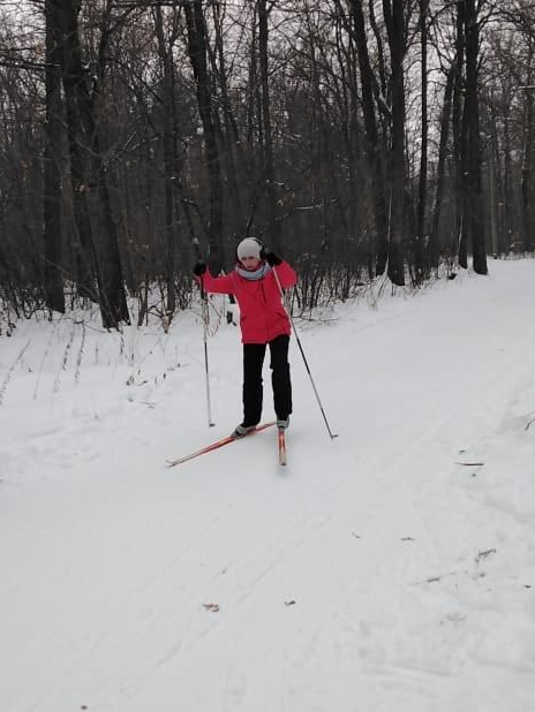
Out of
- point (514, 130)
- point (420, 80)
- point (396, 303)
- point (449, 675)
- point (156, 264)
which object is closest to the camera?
point (449, 675)

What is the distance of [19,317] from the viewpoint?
13939 mm

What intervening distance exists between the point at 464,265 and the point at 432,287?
7.89 m

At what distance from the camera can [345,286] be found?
52.9ft

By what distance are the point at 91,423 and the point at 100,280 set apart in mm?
5555

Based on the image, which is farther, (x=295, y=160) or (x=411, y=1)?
(x=411, y=1)

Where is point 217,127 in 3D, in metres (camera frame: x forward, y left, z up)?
(14.99, 1.18, 5.37)

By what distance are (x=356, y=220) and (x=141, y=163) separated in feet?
18.1

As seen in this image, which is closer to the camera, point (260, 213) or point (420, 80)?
point (260, 213)

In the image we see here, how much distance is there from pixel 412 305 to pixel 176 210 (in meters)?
6.16

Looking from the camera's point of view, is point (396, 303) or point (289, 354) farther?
point (396, 303)

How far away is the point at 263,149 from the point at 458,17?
12239 mm

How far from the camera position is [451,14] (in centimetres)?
2471

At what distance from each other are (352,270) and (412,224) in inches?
317

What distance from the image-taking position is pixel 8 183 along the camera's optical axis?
1547 cm

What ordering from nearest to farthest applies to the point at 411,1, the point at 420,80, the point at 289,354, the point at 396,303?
1. the point at 289,354
2. the point at 396,303
3. the point at 411,1
4. the point at 420,80

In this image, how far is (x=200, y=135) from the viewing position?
13.9 metres

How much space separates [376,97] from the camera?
2208 centimetres

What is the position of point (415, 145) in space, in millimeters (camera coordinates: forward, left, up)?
(31394, -7133, 10227)

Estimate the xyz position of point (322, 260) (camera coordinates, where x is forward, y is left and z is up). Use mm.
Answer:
(15083, -1256, 2233)

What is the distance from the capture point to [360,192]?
1625cm

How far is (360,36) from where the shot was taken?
17926 millimetres

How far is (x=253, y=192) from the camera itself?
47.8 ft
